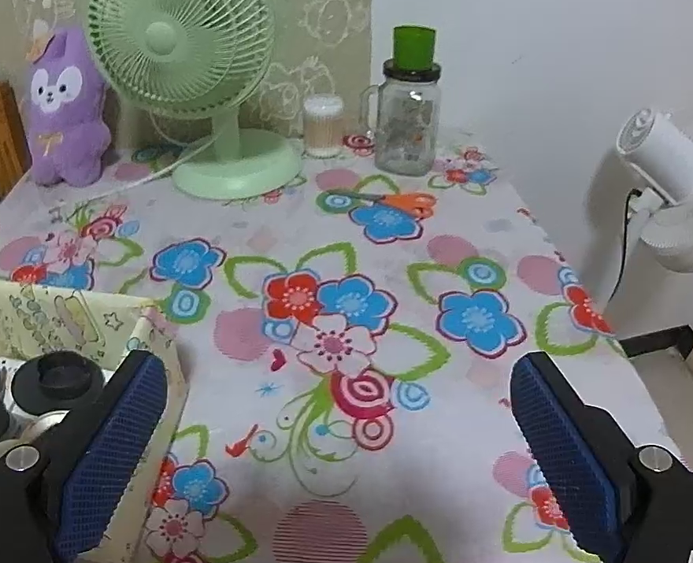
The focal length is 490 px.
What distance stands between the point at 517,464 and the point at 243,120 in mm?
593

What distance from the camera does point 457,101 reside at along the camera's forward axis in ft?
2.31

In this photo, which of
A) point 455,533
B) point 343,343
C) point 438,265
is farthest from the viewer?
point 438,265

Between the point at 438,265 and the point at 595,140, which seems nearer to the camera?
the point at 438,265

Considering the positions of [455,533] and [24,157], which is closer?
[455,533]

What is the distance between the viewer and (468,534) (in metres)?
0.27

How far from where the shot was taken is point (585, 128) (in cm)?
75.4

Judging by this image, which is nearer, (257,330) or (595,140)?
(257,330)

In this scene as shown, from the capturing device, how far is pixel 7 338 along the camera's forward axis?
1.049ft

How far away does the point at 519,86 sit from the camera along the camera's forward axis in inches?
27.28

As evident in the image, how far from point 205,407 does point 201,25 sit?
338 millimetres

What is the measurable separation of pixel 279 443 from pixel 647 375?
1.32 meters

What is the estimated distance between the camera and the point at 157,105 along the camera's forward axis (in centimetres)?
47.5

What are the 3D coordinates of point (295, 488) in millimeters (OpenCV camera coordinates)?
(-32, 137, 299)

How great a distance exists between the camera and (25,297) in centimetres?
29.4

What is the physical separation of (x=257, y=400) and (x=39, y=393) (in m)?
0.16

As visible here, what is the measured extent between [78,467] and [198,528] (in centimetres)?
24.1

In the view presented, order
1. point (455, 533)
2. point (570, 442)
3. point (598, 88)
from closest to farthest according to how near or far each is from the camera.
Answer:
point (570, 442)
point (455, 533)
point (598, 88)

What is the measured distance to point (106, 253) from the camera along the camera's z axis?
481 millimetres

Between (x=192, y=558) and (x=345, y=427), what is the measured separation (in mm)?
141

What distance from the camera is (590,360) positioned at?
0.38 meters

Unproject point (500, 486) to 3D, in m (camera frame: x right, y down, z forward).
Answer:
(0.103, 0.141, 0.297)

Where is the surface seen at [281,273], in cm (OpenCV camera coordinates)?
(-6.2, -0.7, 46.4)
